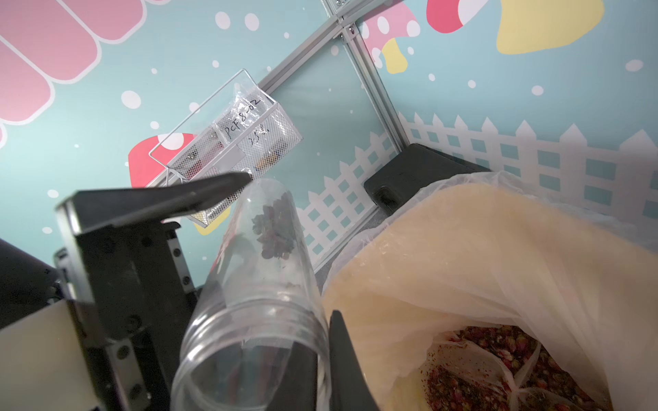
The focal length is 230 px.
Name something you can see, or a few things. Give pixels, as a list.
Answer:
- jar [256, 285]

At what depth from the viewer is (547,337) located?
0.780 ft

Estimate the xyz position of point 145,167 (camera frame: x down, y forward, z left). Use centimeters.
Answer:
(-6.3, 49.1, 38.1)

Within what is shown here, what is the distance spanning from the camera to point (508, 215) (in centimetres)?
20.3

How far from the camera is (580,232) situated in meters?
0.158

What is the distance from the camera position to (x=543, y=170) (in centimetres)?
40.8

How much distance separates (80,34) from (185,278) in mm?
515

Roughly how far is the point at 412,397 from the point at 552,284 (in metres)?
0.208

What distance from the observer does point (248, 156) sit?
0.420 metres

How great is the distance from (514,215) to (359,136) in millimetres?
497

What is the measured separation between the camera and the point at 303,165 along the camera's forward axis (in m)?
0.625

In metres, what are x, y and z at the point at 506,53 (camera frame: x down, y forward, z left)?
(-0.196, 0.332, -0.264)

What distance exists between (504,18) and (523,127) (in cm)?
16.7

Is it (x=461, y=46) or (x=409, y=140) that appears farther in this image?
(x=409, y=140)

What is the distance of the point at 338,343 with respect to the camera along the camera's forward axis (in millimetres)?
75

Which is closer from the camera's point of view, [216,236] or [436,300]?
[436,300]

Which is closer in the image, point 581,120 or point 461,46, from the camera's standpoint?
point 581,120

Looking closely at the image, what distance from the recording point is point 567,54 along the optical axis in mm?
280
